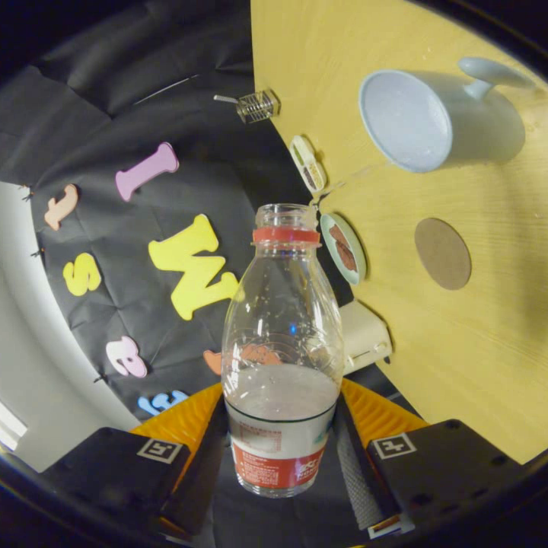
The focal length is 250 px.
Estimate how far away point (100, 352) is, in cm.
102.4
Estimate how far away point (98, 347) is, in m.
1.02
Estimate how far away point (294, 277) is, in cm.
10.2
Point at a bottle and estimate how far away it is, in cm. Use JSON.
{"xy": [285, 358], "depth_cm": 9.5}
